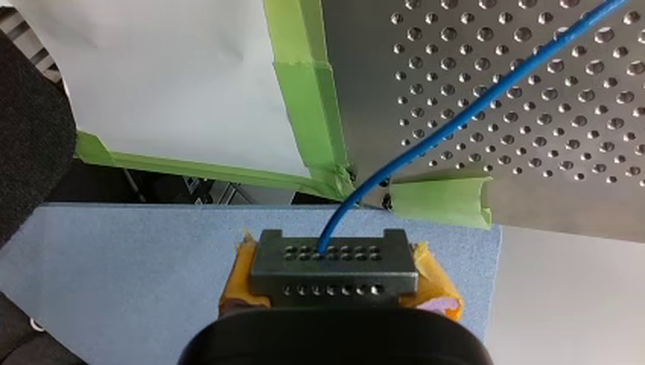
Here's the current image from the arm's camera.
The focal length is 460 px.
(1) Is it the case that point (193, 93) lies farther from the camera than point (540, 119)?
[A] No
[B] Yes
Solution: [B]
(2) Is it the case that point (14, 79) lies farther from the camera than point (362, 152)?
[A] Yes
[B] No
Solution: [A]
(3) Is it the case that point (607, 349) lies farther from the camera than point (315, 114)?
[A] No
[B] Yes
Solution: [B]
